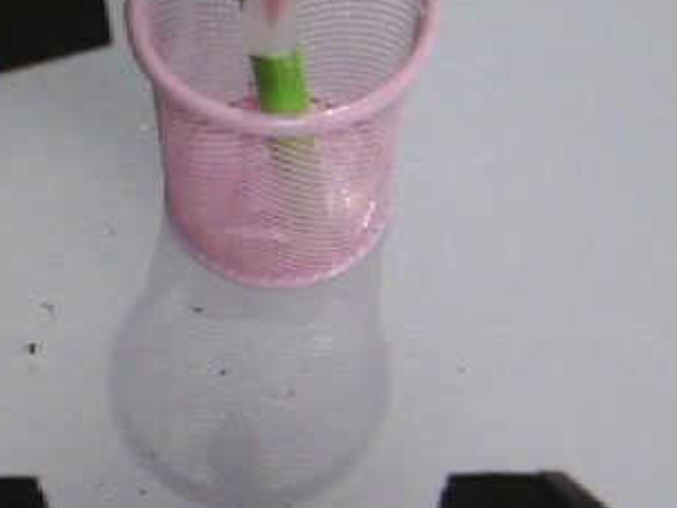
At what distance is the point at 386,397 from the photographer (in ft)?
1.185

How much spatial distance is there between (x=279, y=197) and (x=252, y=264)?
0.045 m

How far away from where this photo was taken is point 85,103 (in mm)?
413

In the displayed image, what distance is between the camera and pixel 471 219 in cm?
39.7

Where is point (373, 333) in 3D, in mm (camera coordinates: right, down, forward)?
(11, 27, 372)

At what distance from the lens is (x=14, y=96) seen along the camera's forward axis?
0.412 m

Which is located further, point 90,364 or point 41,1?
point 90,364

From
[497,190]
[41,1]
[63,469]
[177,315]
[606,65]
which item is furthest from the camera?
[606,65]

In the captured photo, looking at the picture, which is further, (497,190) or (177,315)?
(497,190)

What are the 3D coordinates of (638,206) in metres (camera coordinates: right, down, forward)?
(0.105, -0.017, 0.404)

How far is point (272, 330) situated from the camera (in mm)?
370

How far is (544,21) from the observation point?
0.446 metres

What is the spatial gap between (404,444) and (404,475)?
0.010m

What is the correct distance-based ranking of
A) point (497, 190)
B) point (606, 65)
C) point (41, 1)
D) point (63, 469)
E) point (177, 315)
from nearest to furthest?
point (41, 1)
point (63, 469)
point (177, 315)
point (497, 190)
point (606, 65)

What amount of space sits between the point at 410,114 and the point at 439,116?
0.035 feet

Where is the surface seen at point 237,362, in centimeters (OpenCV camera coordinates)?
(-3.4, 3.6, 36.4)

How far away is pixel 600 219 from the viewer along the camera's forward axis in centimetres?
40.1

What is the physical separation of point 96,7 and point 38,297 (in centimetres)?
21.8

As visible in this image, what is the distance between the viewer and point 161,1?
1.073 feet

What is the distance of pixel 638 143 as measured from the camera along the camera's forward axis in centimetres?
41.8

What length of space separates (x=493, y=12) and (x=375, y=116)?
0.163 metres

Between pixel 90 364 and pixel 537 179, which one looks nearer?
pixel 90 364

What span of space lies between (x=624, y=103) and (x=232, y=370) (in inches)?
7.16
